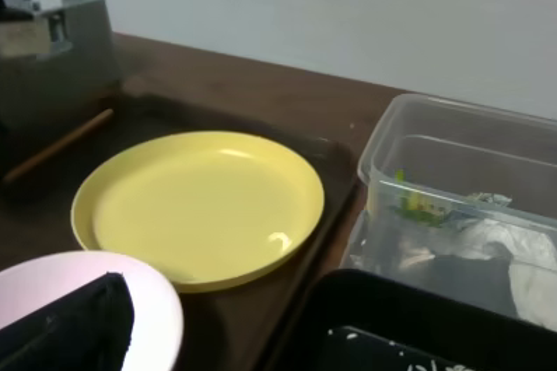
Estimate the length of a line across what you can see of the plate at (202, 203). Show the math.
True span ~ 18.1 cm
Edge pixels: (72, 212), (321, 212)
Span in pixels = 321 - 72 = 249 px
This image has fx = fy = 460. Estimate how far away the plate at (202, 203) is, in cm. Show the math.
Distance from the camera = focal length * true span / span in pixels = 460 * 18.1 / 249 = 33.4 cm
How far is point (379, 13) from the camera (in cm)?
58.6
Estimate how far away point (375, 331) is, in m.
0.279
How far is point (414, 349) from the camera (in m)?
0.272
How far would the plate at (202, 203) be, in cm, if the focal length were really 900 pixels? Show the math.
Distance from the camera = focal length * true span / span in pixels = 900 * 18.1 / 249 = 65.4 cm
